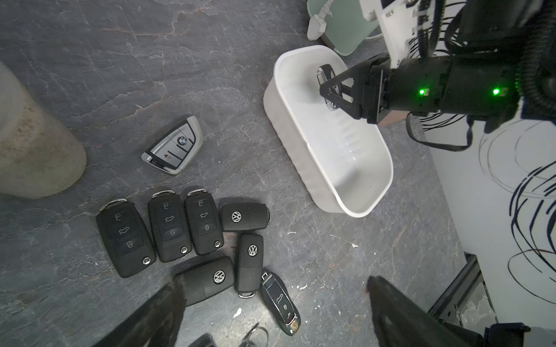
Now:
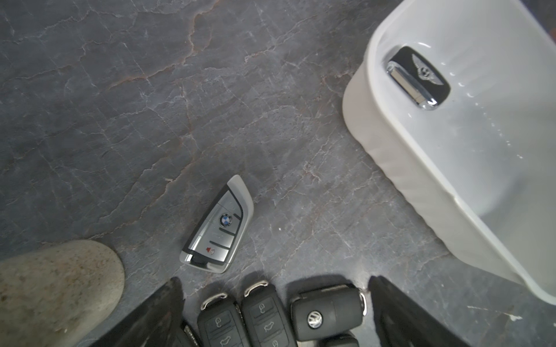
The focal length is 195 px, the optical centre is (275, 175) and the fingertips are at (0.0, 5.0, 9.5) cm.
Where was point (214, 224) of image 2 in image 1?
[173, 141]
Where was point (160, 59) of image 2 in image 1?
[148, 28]
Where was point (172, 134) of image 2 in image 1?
[147, 78]
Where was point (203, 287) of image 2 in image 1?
[154, 187]
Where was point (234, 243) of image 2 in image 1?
[186, 157]
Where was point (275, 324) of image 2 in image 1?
[209, 214]
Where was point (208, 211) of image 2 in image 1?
[169, 133]
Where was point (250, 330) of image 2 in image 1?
[189, 216]
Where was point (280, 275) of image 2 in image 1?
[215, 192]
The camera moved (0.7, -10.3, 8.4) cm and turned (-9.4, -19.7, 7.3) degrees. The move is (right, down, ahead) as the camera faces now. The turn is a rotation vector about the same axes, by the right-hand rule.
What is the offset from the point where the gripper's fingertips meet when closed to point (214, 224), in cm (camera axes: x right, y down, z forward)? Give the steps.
Match in image 1: (173, 141)
Lens distortion: small
Corrected for the turn = (173, 141) rotated by (9.4, 19.7, -7.3) degrees = (241, 121)
Disparity in y = 121 - 224 = -103 px
Pixels from centre = 121 - 175 = -54 px
Depth = (focal length * move down - pixels from centre * move ahead) / disparity = (195 * (-10.3) - (-54) * 8.4) / (-103) = (-2008.5 - (-453.6)) / (-103) = -1554.9 / (-103) = 15.1 cm
Right of the camera ≈ -4.7 cm
Down from the camera ≈ 3.5 cm
Offset = (right, down, depth) - fingertips = (-4.7, 3.5, 15.1) - (0.0, 5.0, 9.5) = (-4.7, -1.5, 5.6) cm
Between the fingers? no
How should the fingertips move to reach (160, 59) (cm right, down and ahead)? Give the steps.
Match in image 1: (148, 28)
Lens distortion: small, but non-square pixels can throw off triangulation
Depth by eye ≈ 18.0 cm
Right of the camera ≈ -10.7 cm
Down from the camera ≈ -10.1 cm
Offset = (right, down, depth) - fingertips = (-10.7, -10.1, 18.0) - (0.0, 5.0, 9.5) = (-10.7, -15.1, 8.5) cm
Between the fingers? no
